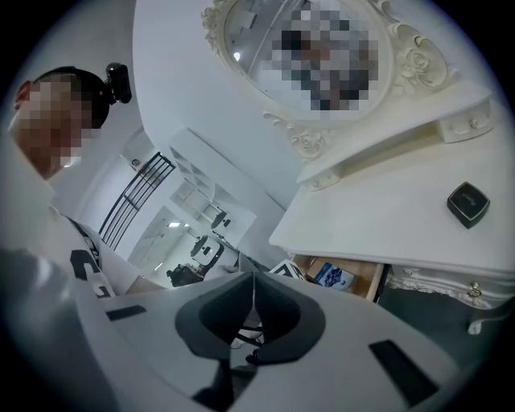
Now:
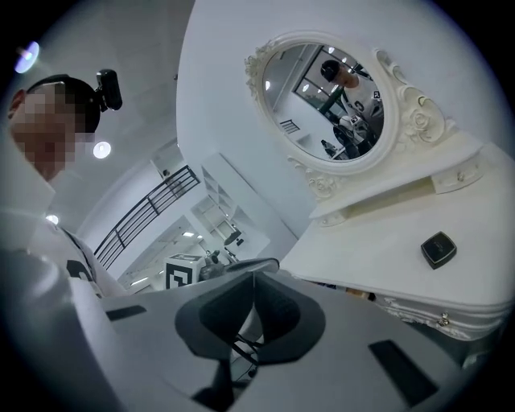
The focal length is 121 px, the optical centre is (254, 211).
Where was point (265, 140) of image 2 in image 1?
[235, 99]
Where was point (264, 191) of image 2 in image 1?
[242, 162]
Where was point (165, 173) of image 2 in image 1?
[135, 163]
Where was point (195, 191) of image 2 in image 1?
[171, 177]
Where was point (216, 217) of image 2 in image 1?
[200, 202]
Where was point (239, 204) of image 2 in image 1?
[217, 182]
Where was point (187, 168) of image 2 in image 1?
[159, 155]
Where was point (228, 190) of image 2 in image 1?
[203, 168]
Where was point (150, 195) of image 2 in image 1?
[126, 191]
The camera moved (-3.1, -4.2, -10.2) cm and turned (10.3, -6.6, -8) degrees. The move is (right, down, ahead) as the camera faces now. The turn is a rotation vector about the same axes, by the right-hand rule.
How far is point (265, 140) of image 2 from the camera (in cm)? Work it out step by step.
Match in image 1: (235, 99)
Lens distortion: too large to triangulate
Depth ≈ 71.3 cm
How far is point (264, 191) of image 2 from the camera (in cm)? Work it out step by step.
Match in image 1: (242, 162)
Lens distortion: small
Without the rotation = (242, 162) rotated by (-10.3, 6.6, 8) degrees = (261, 186)
Disparity in y = 186 - 191 = -5 px, too small to triangulate
Depth ≈ 117.9 cm
